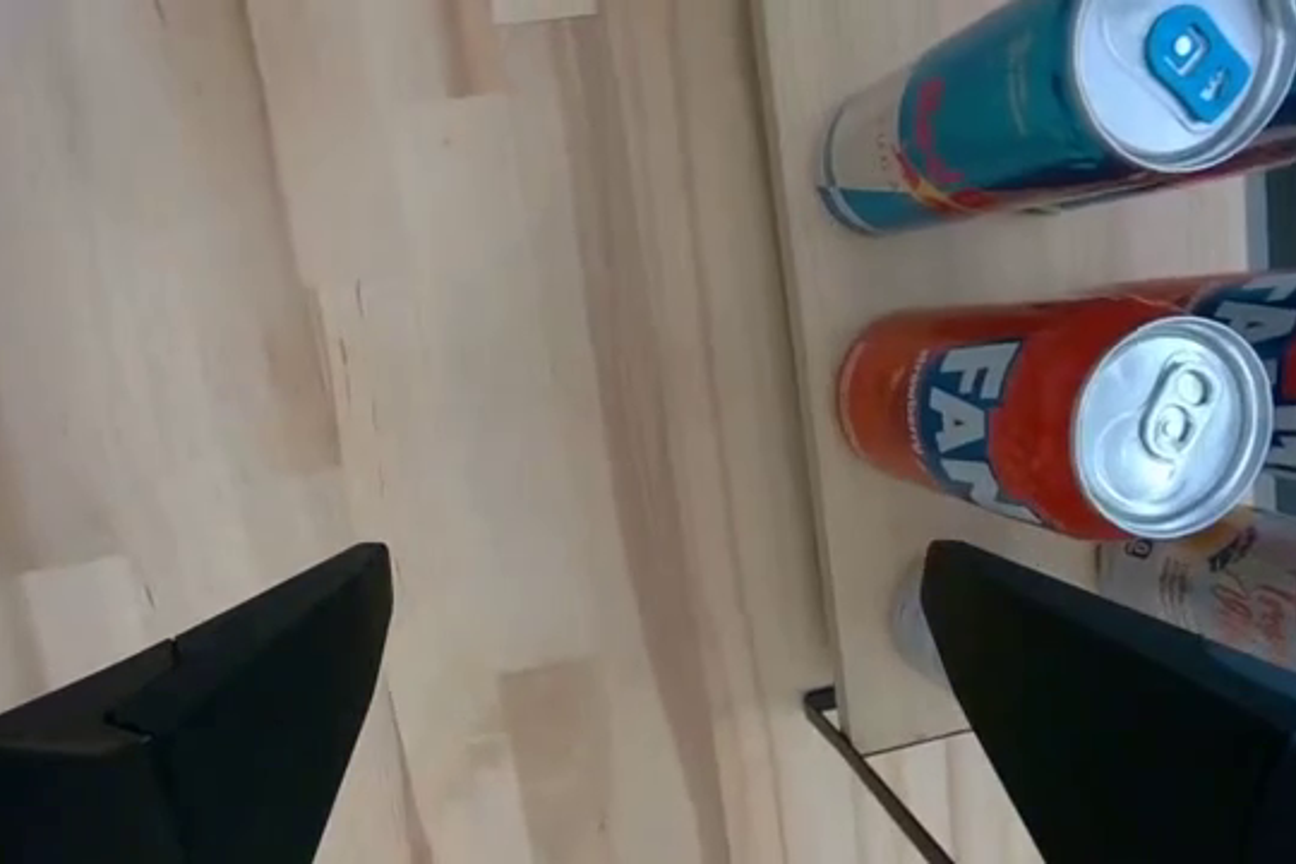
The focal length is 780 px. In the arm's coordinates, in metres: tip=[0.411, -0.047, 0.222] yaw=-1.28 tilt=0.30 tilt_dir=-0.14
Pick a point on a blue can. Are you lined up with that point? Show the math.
Blue can: at (1088, 94)
Going straight down, the gripper lands at: (548, 435)
Offset right in the picture ≈ 0.101 m
Offset up in the picture ≈ 0.086 m
Picture right, in the arm's axes = (cos(yaw), sin(yaw)) = (cos(-1.28), sin(-1.28)) = (0.287, -0.958)
Picture up, in the arm's axes = (-sin(yaw), cos(yaw)) = (0.958, 0.287)
Move = offset right × picture right + offset up × picture up = 0.101 × (0.287, -0.958) + 0.086 × (0.958, 0.287) = (0.111, -0.072) m
Target = tip + move = (0.411, -0.047) + (0.111, -0.072) = (0.522, -0.119) m
Distance to move = √(0.111² + (-0.072)²) = 0.132 m
Lined up (within 0.02 m)? 0.132 ≥ 0.02, so no
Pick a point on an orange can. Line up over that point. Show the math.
Orange can: at (1071, 411)
Going straight down, the gripper lands at: (548, 435)
Offset right in the picture ≈ 0.113 m
Offset up in the picture ≈ 0.018 m
Picture right, in the arm's axes = (cos(yaw), sin(yaw)) = (cos(-1.28), sin(-1.28)) = (0.287, -0.958)
Picture up, in the arm's axes = (-sin(yaw), cos(yaw)) = (0.958, 0.287)
Move = offset right × picture right + offset up × picture up = 0.113 × (0.287, -0.958) + 0.018 × (0.958, 0.287) = (0.050, -0.103) m
Target = tip + move = (0.411, -0.047) + (0.050, -0.103) = (0.461, -0.150) m
Distance to move = √(0.050² + (-0.103)²) = 0.114 m
Lined up before moving (within 0.02 m)? 0.114 ≥ 0.02, so no
